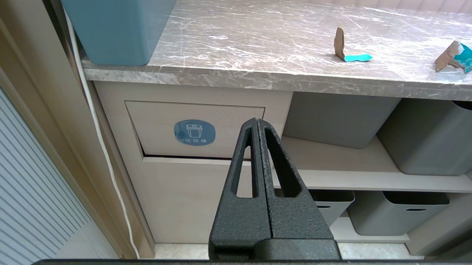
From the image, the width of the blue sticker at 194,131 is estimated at 4.0 inches.
